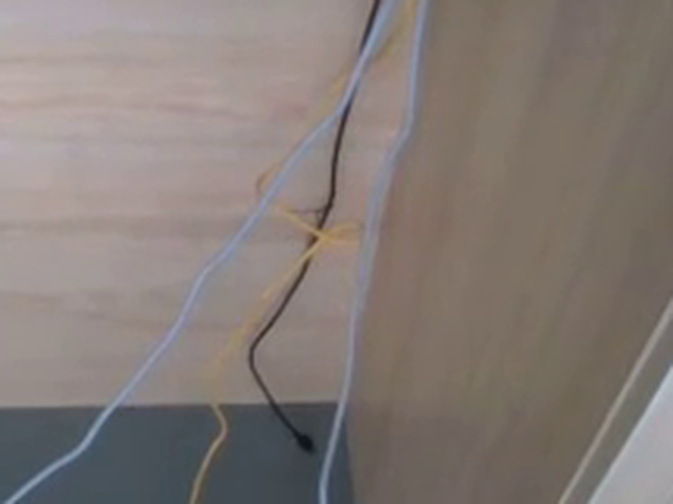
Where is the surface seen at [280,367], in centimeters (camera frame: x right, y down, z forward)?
(-6.6, 14.2, 126.0)

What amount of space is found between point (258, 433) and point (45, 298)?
316 mm

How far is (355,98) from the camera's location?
3.212 feet

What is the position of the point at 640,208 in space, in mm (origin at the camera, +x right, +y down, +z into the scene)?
(146, -20, 517)

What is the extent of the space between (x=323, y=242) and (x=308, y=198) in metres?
0.064

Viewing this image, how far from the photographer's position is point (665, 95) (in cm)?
49.4

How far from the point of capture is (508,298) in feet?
2.324

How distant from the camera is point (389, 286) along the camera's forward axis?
41.44 inches

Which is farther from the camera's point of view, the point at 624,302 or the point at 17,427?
the point at 17,427

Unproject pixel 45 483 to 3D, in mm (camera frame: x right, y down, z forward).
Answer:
(-344, 277, 1216)

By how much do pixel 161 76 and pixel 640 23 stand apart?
1.743 ft

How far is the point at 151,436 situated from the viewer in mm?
1268

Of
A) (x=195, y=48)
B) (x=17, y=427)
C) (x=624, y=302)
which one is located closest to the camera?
(x=624, y=302)

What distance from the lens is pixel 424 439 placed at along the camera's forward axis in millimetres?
913

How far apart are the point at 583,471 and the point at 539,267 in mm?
131

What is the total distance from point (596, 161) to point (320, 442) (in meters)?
0.786

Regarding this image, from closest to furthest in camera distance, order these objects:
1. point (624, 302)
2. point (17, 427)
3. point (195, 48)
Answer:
point (624, 302) < point (195, 48) < point (17, 427)

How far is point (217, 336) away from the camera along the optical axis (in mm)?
1217

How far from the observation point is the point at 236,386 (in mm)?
1283

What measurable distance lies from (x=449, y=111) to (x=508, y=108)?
0.450 ft

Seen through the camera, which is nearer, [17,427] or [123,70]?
[123,70]

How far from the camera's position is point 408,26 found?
0.918 meters
